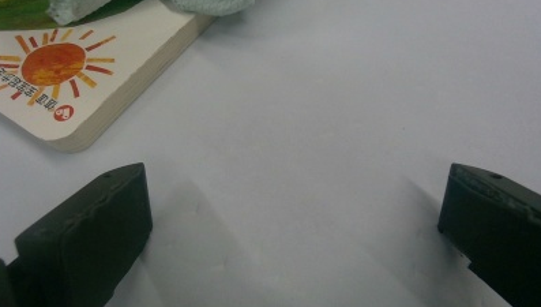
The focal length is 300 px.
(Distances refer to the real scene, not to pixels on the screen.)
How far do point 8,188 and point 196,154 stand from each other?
0.066 m

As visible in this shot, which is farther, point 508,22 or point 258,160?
point 508,22

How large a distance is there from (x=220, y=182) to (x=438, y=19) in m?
0.127

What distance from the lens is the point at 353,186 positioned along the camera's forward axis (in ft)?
0.335

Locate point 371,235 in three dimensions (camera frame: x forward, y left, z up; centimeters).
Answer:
(9.4, -3.2, -2.6)

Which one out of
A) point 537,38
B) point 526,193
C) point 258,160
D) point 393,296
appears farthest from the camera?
point 537,38

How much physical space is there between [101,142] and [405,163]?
11.2 cm

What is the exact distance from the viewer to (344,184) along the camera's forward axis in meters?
0.102

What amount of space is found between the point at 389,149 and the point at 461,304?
0.052 m

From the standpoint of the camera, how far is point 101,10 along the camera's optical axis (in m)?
0.126

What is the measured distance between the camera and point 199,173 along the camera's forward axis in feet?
0.341

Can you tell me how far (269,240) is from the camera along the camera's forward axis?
9.4 centimetres

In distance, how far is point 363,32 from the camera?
0.447 ft

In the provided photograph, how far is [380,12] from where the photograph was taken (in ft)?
0.467

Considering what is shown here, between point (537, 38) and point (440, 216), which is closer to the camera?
point (440, 216)

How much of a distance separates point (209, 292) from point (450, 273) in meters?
0.073

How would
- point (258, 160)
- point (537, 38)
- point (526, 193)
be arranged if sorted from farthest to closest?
point (537, 38)
point (258, 160)
point (526, 193)

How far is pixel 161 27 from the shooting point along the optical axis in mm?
121

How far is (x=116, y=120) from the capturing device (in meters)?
0.114

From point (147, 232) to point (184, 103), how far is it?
0.053m

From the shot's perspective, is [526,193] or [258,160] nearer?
[526,193]

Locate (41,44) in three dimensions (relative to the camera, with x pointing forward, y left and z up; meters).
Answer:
(0.116, 0.091, 0.043)

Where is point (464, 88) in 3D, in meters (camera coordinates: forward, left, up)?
(0.122, -0.080, 0.027)
